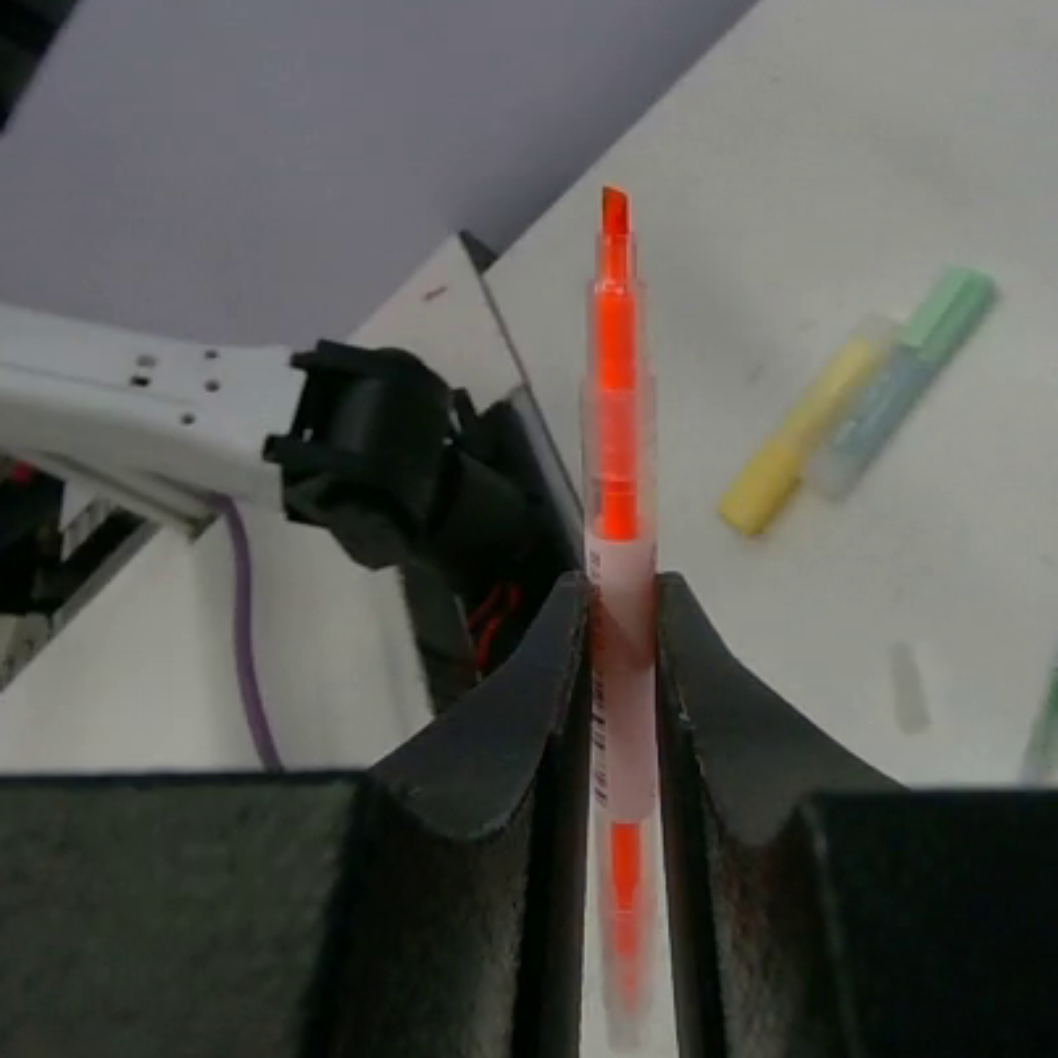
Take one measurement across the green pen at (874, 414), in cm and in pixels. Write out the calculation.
True size ≈ 11.6 cm
Edge pixels: (818, 492), (977, 275)
Size in pixels = √((977 − 818)² + (492 − 275)²) = 269 px
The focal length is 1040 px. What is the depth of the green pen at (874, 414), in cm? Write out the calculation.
Distance from the camera = focal length × true size / size in pixels = 1040 × 11.6 / 269 = 44.8 cm
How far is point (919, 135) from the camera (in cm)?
52.3
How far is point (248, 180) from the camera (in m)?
0.687
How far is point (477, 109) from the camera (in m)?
0.707
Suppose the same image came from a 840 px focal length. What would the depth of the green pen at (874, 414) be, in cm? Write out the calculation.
Distance from the camera = focal length × true size / size in pixels = 840 × 11.6 / 269 = 36.2 cm
